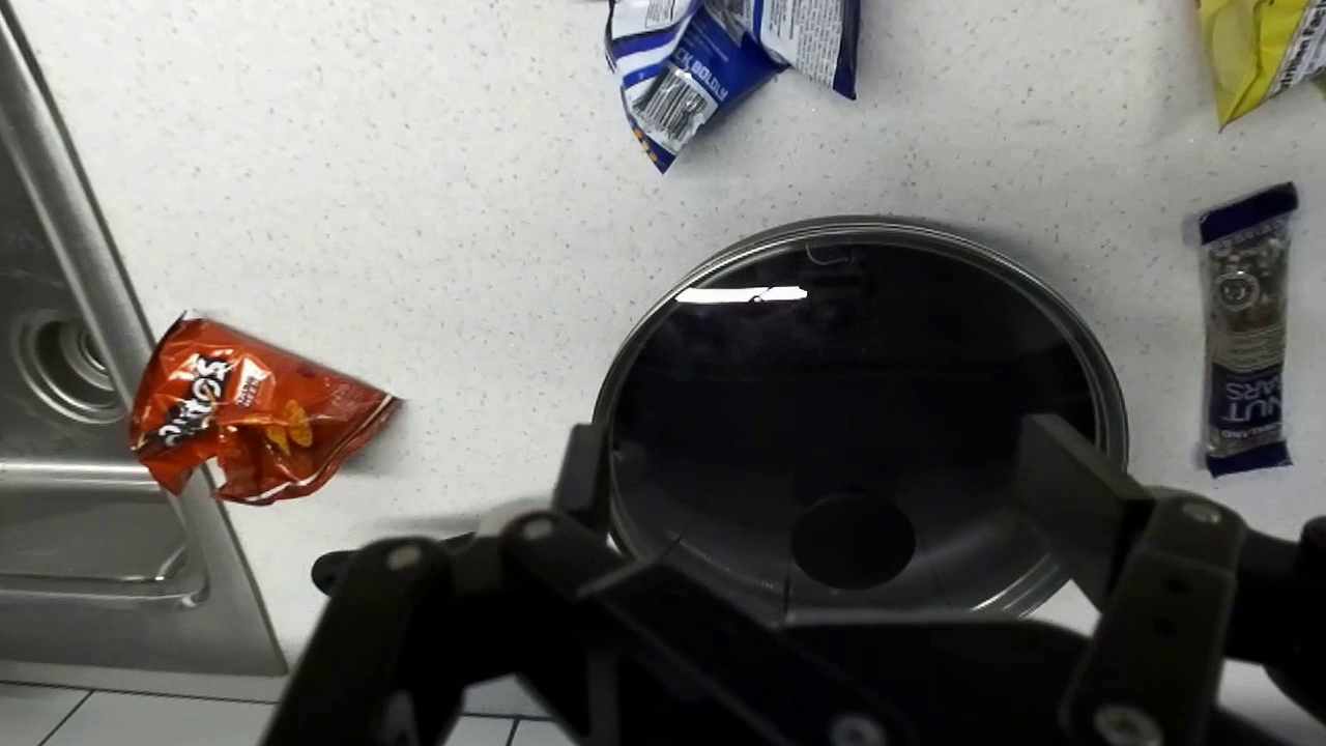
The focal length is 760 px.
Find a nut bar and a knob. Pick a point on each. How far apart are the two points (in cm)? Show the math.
Nut bar: pixel (1246, 343), depth ≈ 39.0 cm
Knob: pixel (852, 541), depth ≈ 36.0 cm
Offset across the image ≈ 23.1 cm
Depth offset = 39.0 − 36.0 = 3.0 cm
Total distance = √(offset across the image² + depth offset²) = √(23.1² + 3.0²) = 23.3 cm
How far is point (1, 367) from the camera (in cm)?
70.6
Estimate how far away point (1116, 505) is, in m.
0.119
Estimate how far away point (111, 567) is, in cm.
66.0
